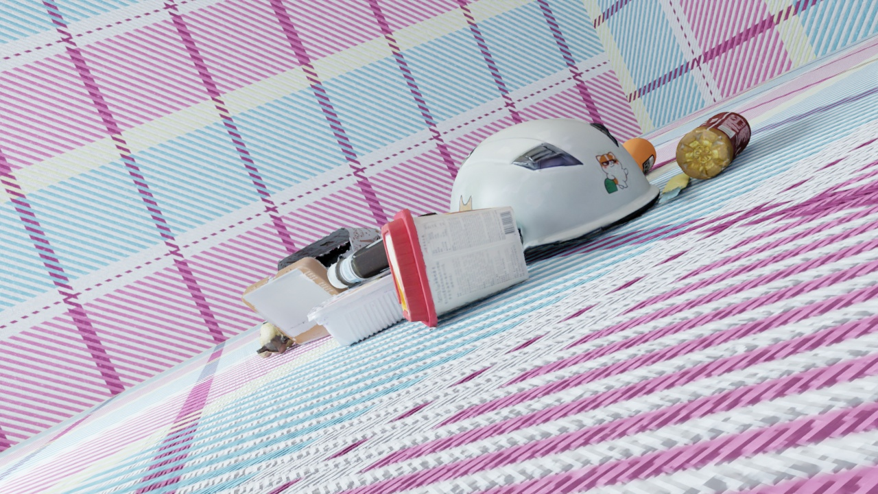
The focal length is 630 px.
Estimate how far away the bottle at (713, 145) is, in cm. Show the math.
Edges: (681, 168), (748, 122)
Physical size ≈ 9.8 cm
Size in the image = √((748 - 681)² + (168 - 122)²) = 81 px
Depth = focal length × physical size / size in the image = 630 × 9.8 / 81 = 76.2 cm
